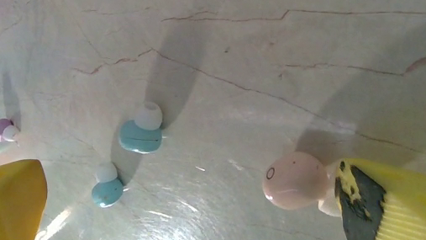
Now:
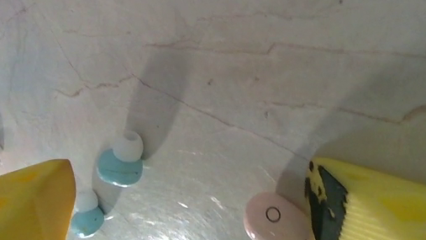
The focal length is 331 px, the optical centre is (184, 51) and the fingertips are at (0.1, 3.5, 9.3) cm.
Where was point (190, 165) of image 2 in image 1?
[208, 130]
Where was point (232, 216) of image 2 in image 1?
[248, 174]
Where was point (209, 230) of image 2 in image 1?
[226, 190]
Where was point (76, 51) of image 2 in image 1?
[94, 30]
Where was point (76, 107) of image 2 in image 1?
[94, 84]
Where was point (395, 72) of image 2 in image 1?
[398, 30]
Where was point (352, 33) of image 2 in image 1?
out of view
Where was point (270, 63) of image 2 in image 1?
[284, 28]
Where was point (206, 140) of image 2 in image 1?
[223, 105]
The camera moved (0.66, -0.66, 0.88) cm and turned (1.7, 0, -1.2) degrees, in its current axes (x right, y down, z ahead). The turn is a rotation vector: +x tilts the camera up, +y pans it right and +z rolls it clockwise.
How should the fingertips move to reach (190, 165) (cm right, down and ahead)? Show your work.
In image 1: (208, 130)
Lens distortion: small
Corrected for the turn = (208, 130) rotated by (-1.7, 0, 1.2) degrees = (206, 141)
Disparity in y = 141 - 165 = -24 px
Pixels from centre = 141 - 51 = 90 px
Depth = (focal length · move down - pixels from centre · move ahead) / disparity = (331 · (-0.66) - 90 · 0.88) / (-24) = (-218.46 - 79.2) / (-24) = -297.66 / (-24) = 12.4 cm
Right of the camera = (x - centre x) · depth / focal length = (190 - 184) · 12.4 / 331 = 0.2 cm
Down from the camera = (y - centre y) · depth / focal length = (165 - 51) · 12.4 / 331 = 4.3 cm
From the fingertips = (right, down, depth) - fingertips = (0.2, 4.3, 12.4) - (0.1, 3.5, 9.3) = (0.1, 0.8, 3.1) cm
Between the fingers? no
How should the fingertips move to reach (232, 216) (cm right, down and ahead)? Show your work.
In image 1: (248, 174)
Lens distortion: small
Corrected for the turn = (248, 174) rotated by (-1.7, 0, 1.2) degrees = (246, 187)
Disparity in y = 187 - 216 = -29 px
Pixels from centre = 187 - 51 = 136 px
Depth = (focal length · move down - pixels from centre · move ahead) / disparity = (331 · (-0.66) - 136 · 0.88) / (-29) = (-218.46 - 119.68) / (-29) = -338.14 / (-29) = 11.7 cm
Right of the camera = (x - centre x) · depth / focal length = (232 - 184) · 11.7 / 331 = 1.7 cm
Down from the camera = (y - centre y) · depth / focal length = (216 - 51) · 11.7 / 331 = 5.8 cm
From the fingertips = (right, down, depth) - fingertips = (1.7, 5.8, 11.7) - (0.1, 3.5, 9.3) = (1.6, 2.3, 2.4) cm
Between the fingers? no
